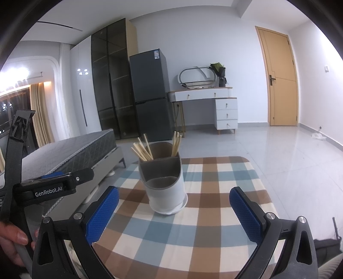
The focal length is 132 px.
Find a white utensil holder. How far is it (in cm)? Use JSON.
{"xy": [166, 189], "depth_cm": 29.5}
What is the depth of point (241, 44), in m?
1.625
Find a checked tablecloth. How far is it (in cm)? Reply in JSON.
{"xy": [214, 189], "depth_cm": 41.2}
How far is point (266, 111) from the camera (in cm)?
208.2
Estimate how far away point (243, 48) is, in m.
1.654
